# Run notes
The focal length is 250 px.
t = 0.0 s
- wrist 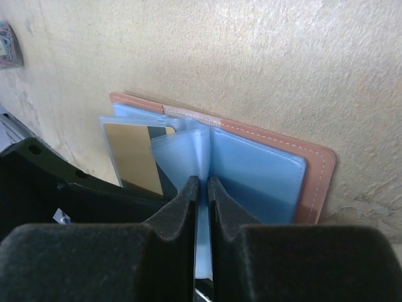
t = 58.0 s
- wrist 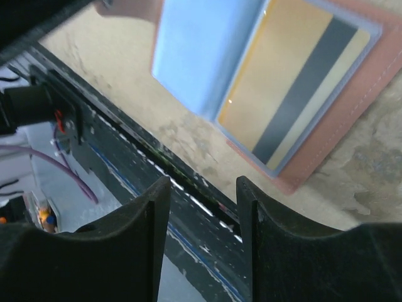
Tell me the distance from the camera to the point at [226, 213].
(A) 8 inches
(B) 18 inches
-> A
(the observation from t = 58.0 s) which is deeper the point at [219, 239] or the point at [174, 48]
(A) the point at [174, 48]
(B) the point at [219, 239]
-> B
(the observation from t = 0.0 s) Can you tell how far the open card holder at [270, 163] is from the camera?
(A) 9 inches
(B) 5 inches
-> B
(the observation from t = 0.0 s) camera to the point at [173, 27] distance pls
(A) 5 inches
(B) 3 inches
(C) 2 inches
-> A
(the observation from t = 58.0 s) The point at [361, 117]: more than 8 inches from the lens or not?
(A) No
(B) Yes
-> A
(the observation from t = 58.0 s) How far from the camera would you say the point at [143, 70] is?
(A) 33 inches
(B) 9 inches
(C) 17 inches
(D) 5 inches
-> B
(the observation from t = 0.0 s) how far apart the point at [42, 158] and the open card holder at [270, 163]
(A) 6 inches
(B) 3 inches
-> A
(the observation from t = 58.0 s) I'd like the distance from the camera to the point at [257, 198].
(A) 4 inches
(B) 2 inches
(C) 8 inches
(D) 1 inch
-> A
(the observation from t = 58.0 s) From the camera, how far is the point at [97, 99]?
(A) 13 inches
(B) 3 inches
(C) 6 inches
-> A
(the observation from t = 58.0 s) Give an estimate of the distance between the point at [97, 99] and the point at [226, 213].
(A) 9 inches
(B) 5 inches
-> A
